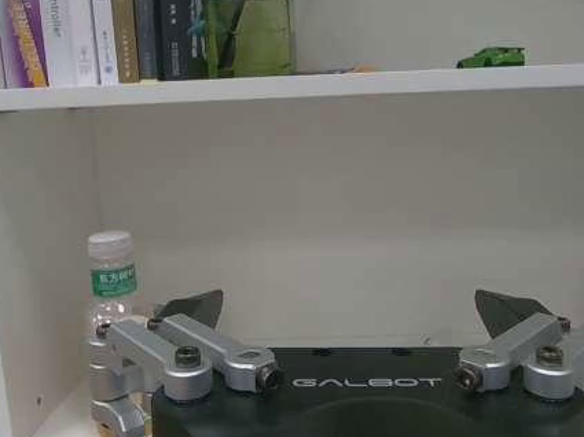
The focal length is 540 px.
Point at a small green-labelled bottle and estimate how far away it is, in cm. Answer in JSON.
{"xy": [248, 28], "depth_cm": 56.6}
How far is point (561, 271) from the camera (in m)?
0.72
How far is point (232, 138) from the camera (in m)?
0.71
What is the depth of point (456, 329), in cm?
73.7
